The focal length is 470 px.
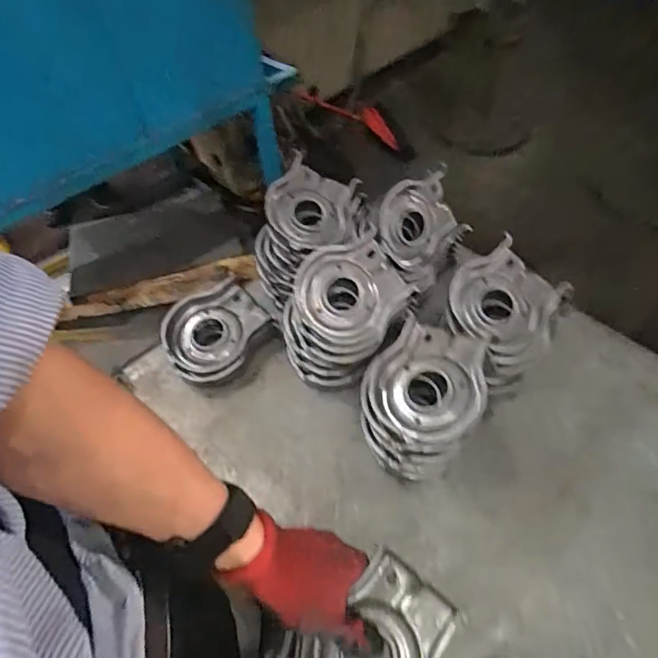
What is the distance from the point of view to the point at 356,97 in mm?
2330

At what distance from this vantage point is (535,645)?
15.70 inches

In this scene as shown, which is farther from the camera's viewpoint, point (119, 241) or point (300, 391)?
point (119, 241)

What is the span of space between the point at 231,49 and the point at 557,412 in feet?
2.967

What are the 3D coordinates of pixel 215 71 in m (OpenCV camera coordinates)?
(-0.240, -0.545, 0.981)

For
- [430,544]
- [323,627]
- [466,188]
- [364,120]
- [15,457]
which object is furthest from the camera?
[364,120]

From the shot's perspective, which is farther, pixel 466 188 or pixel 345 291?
pixel 466 188

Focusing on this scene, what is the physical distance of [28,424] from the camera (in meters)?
0.244

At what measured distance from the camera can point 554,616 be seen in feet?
1.347

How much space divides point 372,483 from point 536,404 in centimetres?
21.3

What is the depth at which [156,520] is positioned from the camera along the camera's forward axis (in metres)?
0.297

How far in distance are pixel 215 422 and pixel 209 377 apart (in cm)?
5.1

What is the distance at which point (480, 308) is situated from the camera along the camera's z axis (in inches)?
20.55

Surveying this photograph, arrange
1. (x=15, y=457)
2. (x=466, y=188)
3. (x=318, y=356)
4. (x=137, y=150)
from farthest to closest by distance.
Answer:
1. (x=466, y=188)
2. (x=137, y=150)
3. (x=318, y=356)
4. (x=15, y=457)

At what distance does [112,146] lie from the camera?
3.332 ft

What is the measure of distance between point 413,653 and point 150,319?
3.809 ft

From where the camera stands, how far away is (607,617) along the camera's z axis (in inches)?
16.01

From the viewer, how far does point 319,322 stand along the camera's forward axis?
512mm

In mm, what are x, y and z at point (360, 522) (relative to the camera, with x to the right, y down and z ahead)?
(31, 186, 467)

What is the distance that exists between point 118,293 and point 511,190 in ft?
4.481

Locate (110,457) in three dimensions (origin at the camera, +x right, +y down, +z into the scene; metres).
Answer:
(-0.120, 0.070, 0.266)

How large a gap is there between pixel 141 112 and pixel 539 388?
952 millimetres
